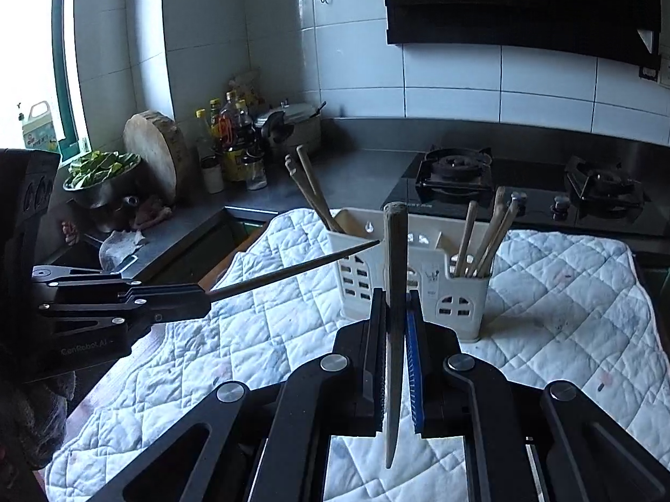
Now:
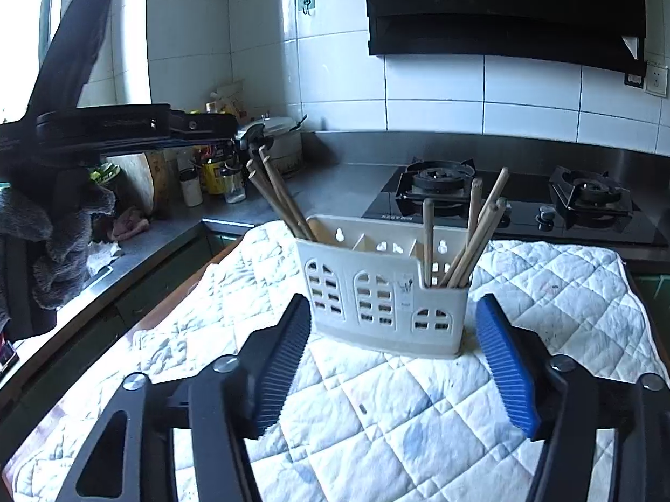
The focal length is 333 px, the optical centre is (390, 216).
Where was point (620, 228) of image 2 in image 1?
[631, 219]
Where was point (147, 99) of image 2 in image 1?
[166, 89]
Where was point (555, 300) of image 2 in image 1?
[567, 289]
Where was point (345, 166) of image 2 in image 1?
[364, 152]
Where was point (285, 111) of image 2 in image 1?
[303, 98]
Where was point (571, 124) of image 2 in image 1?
[586, 114]
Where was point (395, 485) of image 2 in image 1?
[420, 459]
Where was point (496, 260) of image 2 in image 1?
[512, 249]
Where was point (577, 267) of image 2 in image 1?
[588, 257]
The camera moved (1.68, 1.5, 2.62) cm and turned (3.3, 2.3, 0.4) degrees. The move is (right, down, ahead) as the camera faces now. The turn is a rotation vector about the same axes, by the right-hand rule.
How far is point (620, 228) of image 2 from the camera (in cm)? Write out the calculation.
Match in image 1: (631, 219)
Lens distortion: too large to triangulate
Depth by eye ≈ 66.5 cm
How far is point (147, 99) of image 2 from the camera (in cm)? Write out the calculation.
Match in image 1: (166, 89)
Lens distortion: too large to triangulate
Depth by eye ≈ 81.6 cm
